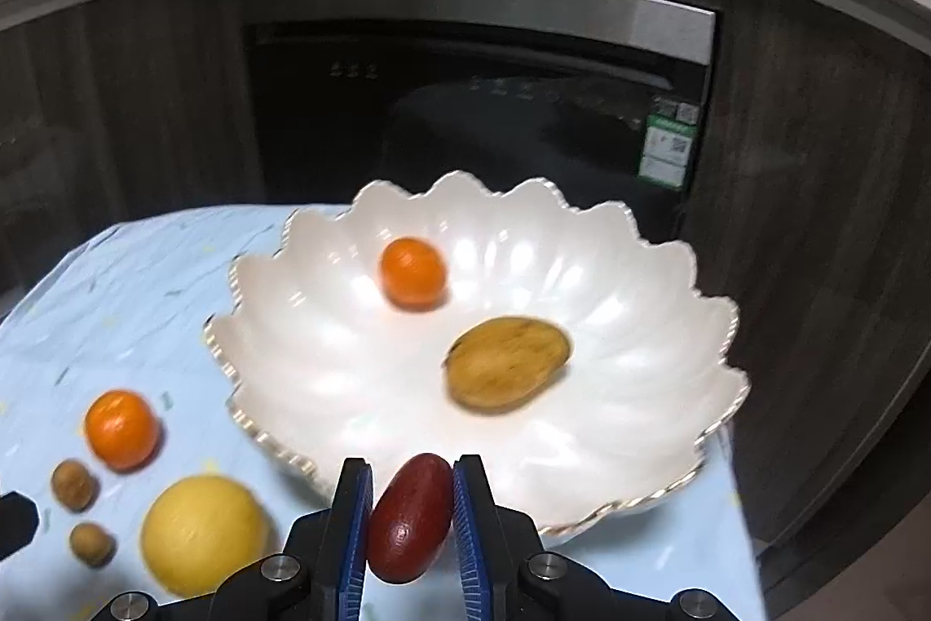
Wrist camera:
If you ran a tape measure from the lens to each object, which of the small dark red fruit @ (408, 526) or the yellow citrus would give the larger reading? the yellow citrus
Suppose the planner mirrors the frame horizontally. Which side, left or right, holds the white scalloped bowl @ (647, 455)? left
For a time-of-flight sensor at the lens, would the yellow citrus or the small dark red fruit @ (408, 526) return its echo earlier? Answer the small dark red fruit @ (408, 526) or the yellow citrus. the small dark red fruit
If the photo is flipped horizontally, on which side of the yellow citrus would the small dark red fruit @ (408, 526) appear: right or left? left
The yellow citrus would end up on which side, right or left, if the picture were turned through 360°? left
